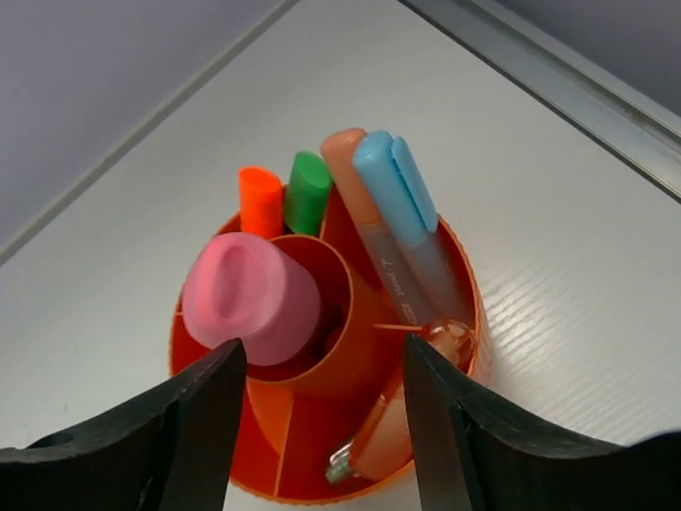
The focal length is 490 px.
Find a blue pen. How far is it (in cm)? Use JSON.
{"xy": [384, 164], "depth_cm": 17.5}
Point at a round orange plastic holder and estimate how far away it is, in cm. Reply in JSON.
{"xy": [303, 408], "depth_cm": 20.0}
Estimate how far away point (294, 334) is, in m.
0.169
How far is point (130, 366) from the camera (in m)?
0.360
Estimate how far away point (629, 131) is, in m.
0.294
